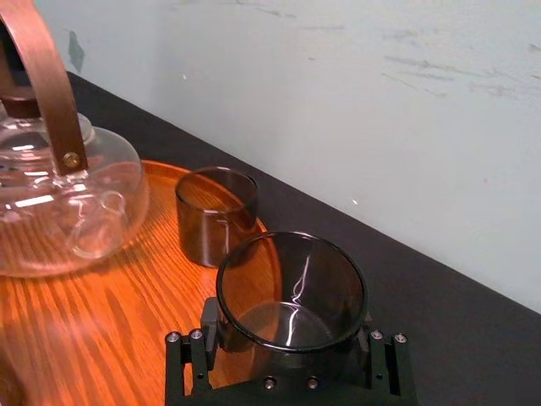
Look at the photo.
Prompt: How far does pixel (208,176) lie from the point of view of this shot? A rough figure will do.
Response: About 29 centimetres

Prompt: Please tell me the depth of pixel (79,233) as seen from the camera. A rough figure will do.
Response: About 23 centimetres

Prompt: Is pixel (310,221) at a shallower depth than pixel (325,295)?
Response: No

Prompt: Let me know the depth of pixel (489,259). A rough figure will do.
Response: About 30 centimetres

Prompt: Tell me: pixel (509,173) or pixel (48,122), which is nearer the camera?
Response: Pixel (48,122)

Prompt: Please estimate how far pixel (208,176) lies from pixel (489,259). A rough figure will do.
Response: About 27 centimetres

